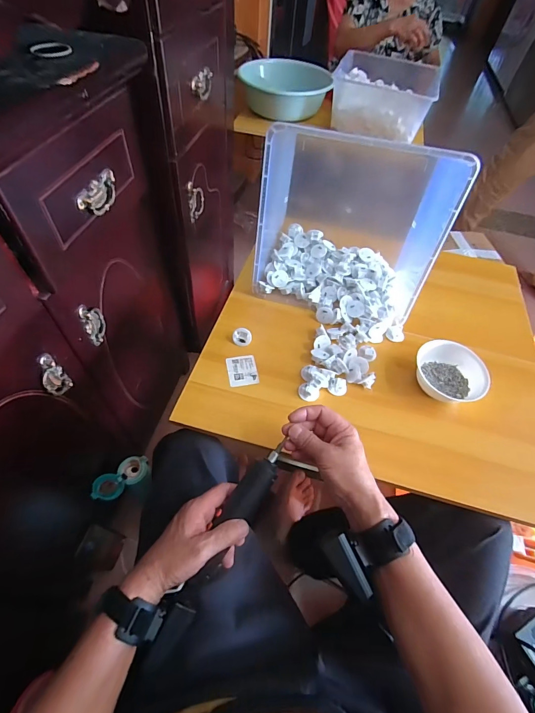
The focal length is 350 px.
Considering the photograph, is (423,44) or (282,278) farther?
(423,44)

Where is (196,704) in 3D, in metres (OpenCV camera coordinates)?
(-0.076, 0.374, 0.373)

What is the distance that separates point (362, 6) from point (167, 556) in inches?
67.16

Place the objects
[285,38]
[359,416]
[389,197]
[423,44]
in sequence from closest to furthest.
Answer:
[359,416] → [389,197] → [423,44] → [285,38]

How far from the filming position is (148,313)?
793 mm

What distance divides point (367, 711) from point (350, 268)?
63.9 cm

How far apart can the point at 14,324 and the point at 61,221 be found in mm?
142

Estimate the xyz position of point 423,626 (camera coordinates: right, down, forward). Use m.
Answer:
(0.151, 0.261, 0.336)

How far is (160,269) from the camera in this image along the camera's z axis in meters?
0.782

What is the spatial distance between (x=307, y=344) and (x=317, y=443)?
24.2 cm

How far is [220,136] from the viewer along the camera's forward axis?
2.654 feet

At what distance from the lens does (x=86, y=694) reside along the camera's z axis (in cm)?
31.1

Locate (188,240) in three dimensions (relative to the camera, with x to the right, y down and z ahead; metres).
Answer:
(-0.176, -0.259, 0.771)

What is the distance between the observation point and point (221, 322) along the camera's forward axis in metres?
0.645

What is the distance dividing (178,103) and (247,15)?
0.982 metres

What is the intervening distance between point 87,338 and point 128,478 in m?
0.341

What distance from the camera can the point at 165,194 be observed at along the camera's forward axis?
2.193 feet

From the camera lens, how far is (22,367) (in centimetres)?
45.4

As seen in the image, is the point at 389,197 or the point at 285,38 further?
the point at 285,38

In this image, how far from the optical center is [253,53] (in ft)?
4.311

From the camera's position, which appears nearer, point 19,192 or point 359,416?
point 19,192

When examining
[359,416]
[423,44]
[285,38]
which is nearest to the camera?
[359,416]

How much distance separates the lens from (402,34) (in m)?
1.125
